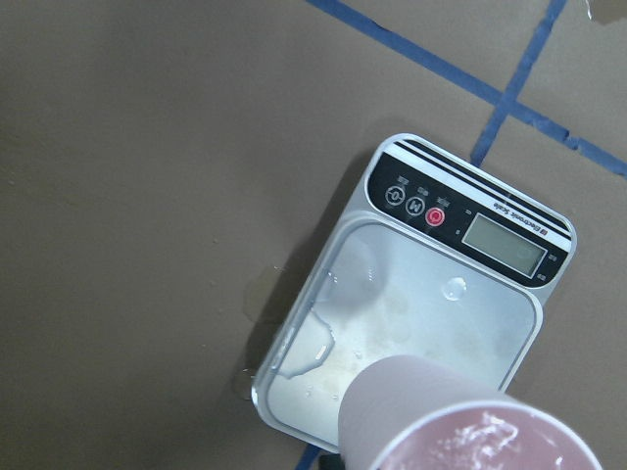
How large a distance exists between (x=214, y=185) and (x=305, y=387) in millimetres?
141

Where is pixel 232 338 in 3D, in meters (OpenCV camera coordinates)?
(-0.056, 0.069, 0.313)

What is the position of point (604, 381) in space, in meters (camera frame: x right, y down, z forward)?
(0.215, 0.106, 0.334)

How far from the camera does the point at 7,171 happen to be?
28.8 centimetres

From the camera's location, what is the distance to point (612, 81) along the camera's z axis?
0.302 m

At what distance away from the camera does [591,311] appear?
32.6 centimetres

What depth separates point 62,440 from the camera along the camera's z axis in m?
0.317

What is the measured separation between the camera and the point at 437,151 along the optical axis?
28.4 cm

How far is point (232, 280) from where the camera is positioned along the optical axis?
307 mm

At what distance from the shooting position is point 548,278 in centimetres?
29.8

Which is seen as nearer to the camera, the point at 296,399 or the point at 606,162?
the point at 296,399

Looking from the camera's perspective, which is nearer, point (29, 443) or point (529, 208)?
point (529, 208)

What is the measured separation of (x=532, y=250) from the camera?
0.295 m

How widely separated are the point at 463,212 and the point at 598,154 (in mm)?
108

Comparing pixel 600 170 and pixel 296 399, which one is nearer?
pixel 296 399

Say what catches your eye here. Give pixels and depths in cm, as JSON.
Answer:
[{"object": "scale", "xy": [421, 324], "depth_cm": 28.3}, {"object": "display", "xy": [505, 246], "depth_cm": 29.3}]

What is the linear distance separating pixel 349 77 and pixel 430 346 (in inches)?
7.00

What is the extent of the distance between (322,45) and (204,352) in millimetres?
217
